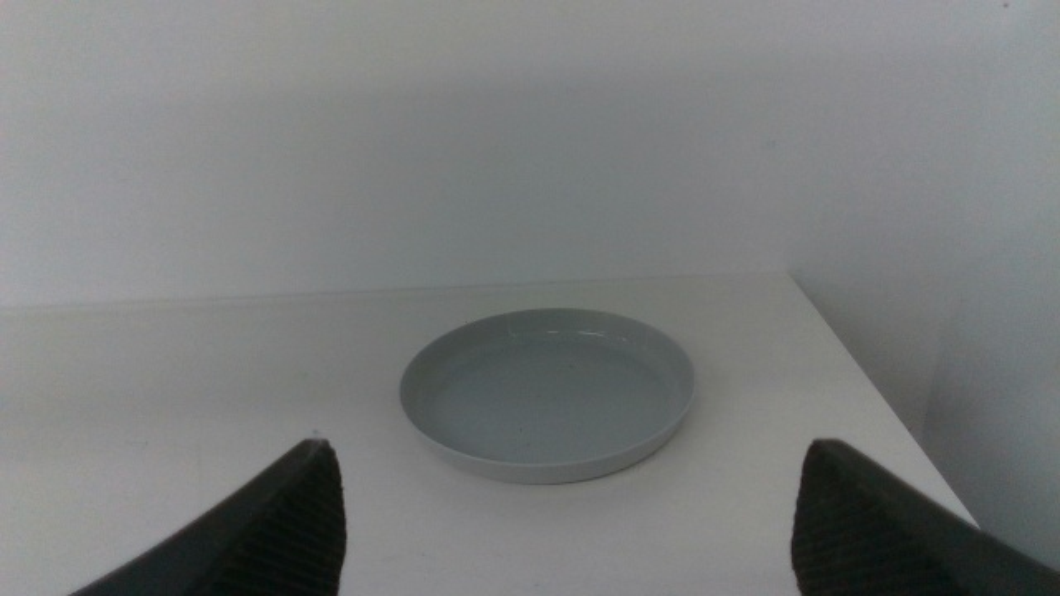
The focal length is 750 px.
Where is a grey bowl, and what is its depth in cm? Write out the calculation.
Position in the image: (547, 393)
Opposite edges: (399, 396), (693, 396)
Size in pixels = 693 - 399 = 294 px
Physical size ~ 18.3 cm
Distance from the camera = focal length * physical size / size in pixels = 750 * 18.3 / 294 = 46.7 cm
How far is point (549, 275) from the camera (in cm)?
66.2
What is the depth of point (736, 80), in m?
0.583
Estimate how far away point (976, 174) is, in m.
0.609
